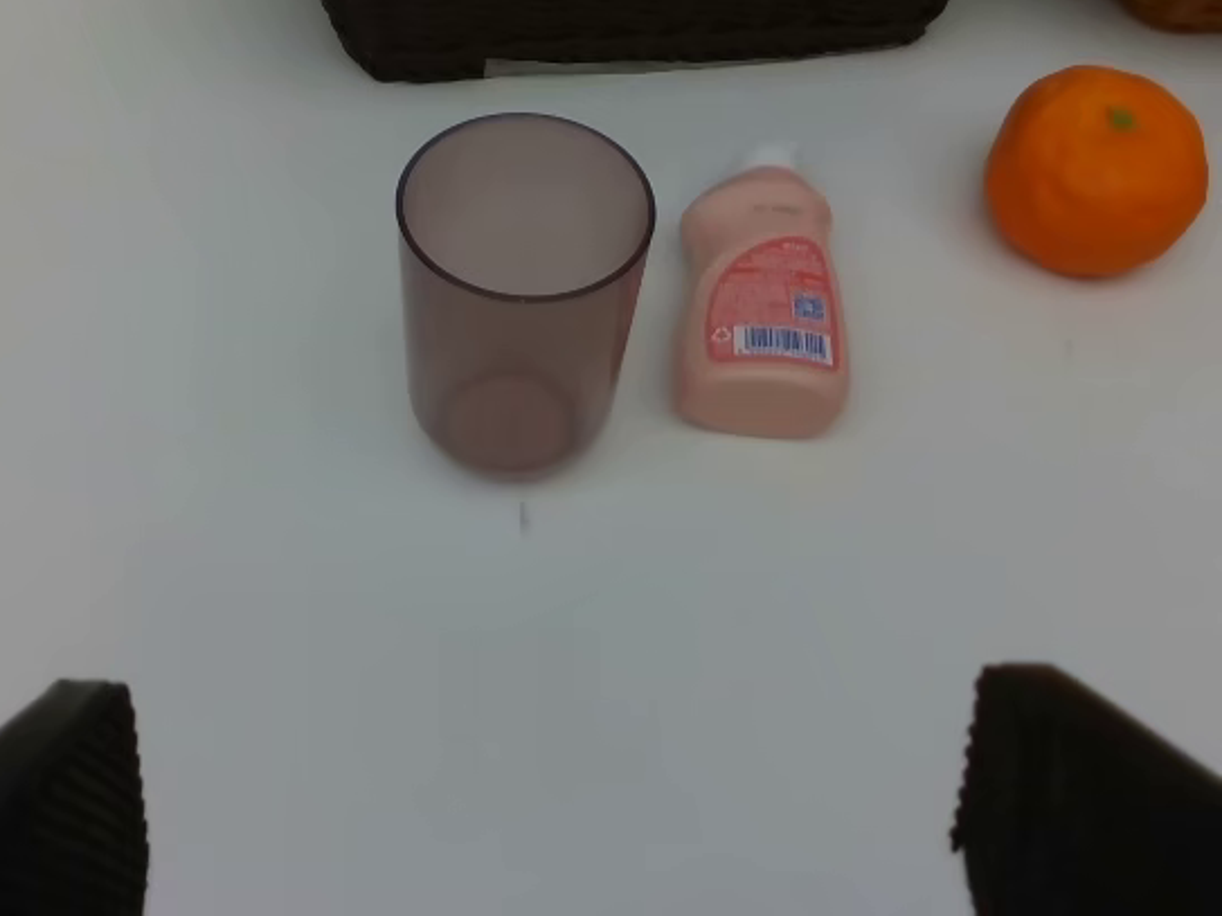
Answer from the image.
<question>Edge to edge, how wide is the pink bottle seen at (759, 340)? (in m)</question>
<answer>Just about 0.046 metres.</answer>
